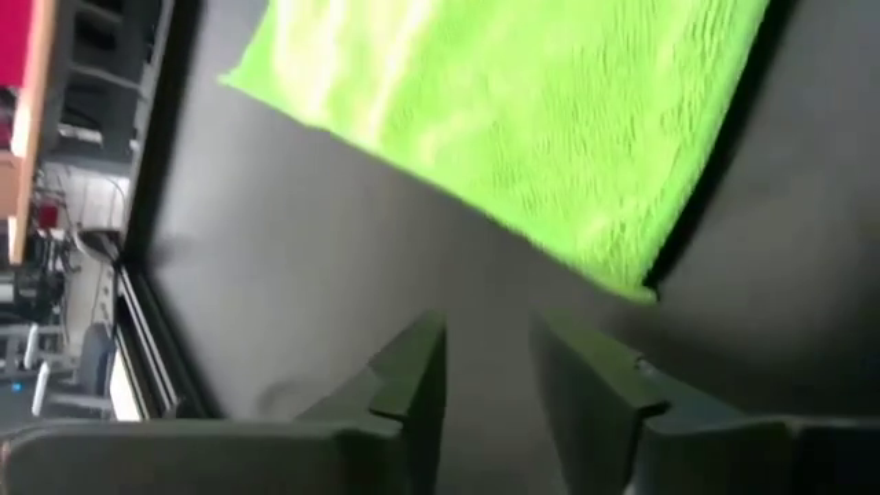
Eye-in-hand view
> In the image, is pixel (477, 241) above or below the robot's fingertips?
above
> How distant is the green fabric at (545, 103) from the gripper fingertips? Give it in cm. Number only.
6.9
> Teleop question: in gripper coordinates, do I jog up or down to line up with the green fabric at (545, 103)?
up
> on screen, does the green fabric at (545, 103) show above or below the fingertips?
above
